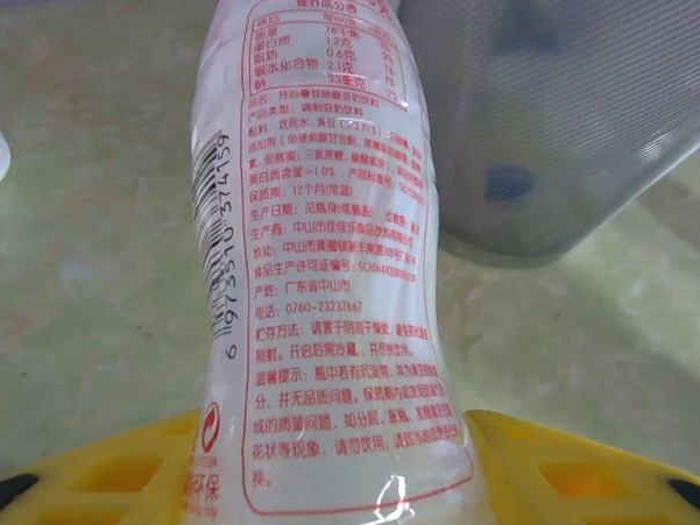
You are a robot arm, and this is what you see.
how much further is the point at (476, 367) than the point at (577, 26) from the cam
Report lengths in inches.

~4.1in

How far apart, point to point, are the point at (476, 367) and the point at (620, 198), in inches?

~5.4in

What is the depth separation between the point at (587, 446) and the point at (620, 198), the farther of the two, in inches?

~7.9in

Report the depth value at the point at (514, 161). Report lengths in inches.

~10.8in

Which of the point at (516, 319) and the point at (68, 409) is at the greater distance from the camera?

the point at (516, 319)

How far do you reckon the point at (68, 409) is from the point at (587, 446), in inches?

~10.4in

